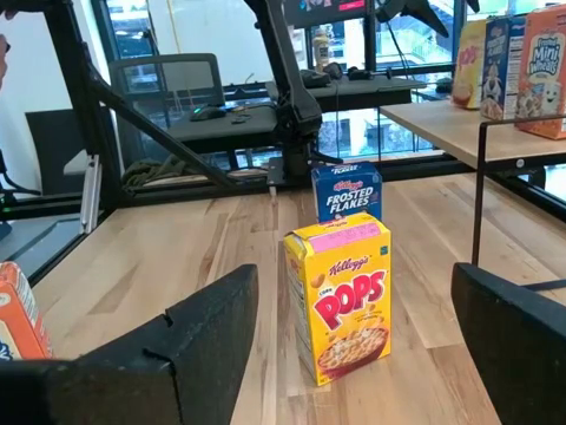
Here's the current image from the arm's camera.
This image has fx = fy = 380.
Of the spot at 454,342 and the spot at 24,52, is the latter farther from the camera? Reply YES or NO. YES
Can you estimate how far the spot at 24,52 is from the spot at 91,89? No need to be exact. 312 cm
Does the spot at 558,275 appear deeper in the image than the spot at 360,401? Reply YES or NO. YES
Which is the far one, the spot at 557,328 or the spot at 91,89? the spot at 91,89
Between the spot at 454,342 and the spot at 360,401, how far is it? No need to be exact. 11 cm
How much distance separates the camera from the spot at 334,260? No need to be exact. 27 cm
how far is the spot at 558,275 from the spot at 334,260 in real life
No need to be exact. 30 cm
